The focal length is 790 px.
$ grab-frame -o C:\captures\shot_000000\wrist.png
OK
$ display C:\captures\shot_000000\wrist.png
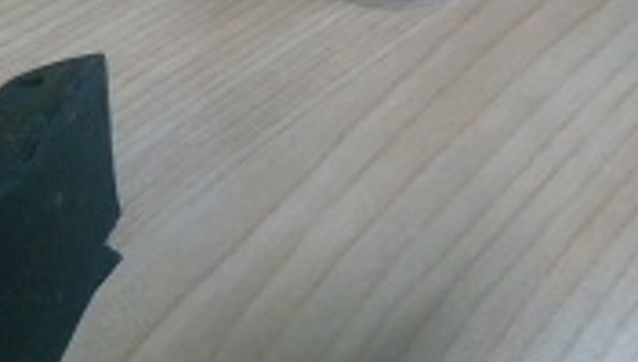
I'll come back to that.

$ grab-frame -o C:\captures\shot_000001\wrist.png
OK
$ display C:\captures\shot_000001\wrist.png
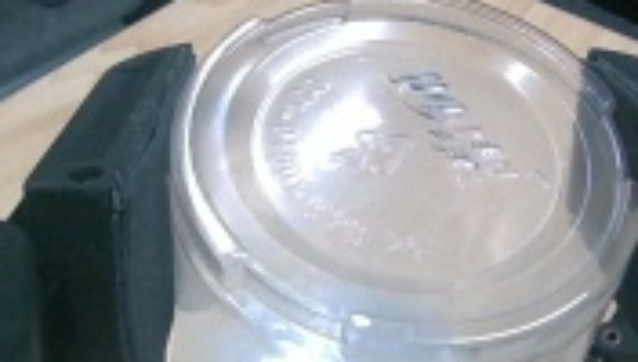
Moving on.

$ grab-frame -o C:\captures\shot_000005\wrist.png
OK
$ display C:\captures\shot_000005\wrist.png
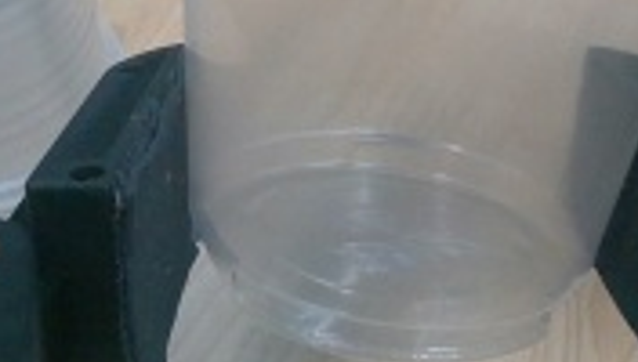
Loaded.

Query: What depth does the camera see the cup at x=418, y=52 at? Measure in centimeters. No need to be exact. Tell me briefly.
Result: About 8 cm from the camera.
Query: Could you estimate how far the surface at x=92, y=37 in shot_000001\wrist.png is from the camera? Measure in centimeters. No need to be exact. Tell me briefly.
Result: Maybe 145 cm.
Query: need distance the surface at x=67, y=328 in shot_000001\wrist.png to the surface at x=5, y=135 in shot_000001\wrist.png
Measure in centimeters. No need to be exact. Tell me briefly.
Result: Straight line: 39 cm.
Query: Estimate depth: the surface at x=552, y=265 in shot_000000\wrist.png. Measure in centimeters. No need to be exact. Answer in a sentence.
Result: I'd estimate 15 cm.
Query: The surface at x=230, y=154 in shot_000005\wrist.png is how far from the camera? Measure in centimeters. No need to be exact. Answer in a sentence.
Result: That's 9 cm.
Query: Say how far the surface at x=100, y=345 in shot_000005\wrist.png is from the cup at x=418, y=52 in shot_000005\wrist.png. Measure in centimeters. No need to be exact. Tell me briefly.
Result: Around 4 cm.
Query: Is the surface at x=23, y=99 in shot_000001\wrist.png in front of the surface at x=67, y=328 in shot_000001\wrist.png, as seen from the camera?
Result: no
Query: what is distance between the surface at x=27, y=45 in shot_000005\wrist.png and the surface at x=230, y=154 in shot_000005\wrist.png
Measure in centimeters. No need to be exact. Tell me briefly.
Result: Somewhere around 8 cm.
